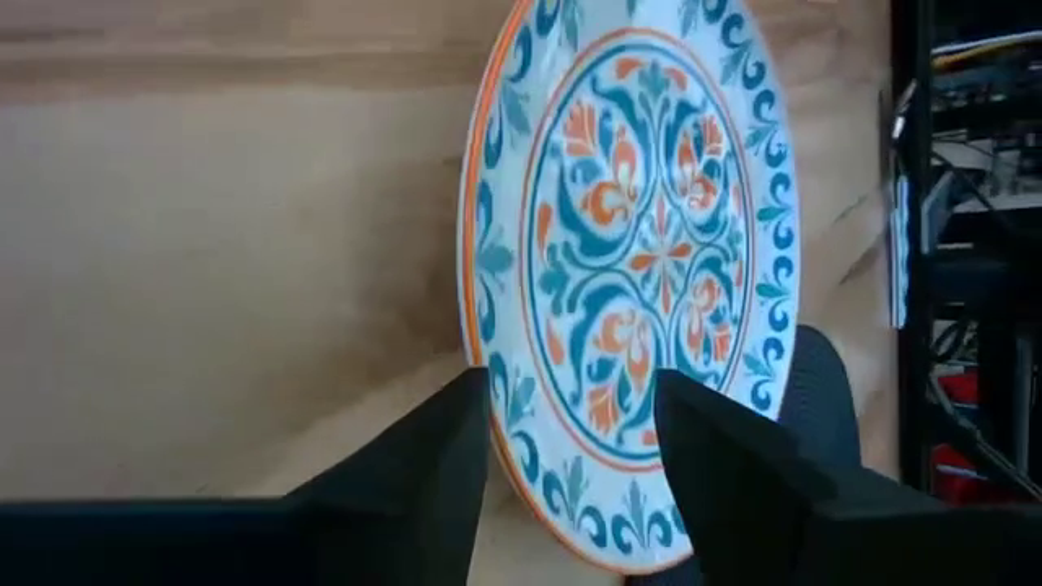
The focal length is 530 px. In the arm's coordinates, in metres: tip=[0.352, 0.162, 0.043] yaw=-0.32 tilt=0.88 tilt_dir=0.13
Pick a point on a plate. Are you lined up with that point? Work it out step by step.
Plate: pixel (630, 214)
Where the gripper would land if lowered straight down: (464, 373)
Error right in the picture ≈ 0.066 m
Error up in the picture ≈ 0.047 m
Picture right, in the arm's axes = (cos(yaw), sin(yaw)) = (cos(-0.32), sin(-0.32)) = (0.949, -0.315)
Picture up, in the arm's axes = (-sin(yaw), cos(yaw)) = (0.315, 0.949)
Move = error right × picture right + error up × picture up = 0.066 × (0.949, -0.315) + 0.047 × (0.315, 0.949) = (0.077, 0.024) m
Goal = tip + move = (0.352, 0.162) + (0.077, 0.024) = (0.429, 0.186) m
Length of the move = √(0.077² + 0.024²) = 0.081 m
Lined up (within 0.02 m)? 0.081 ≥ 0.02, so no
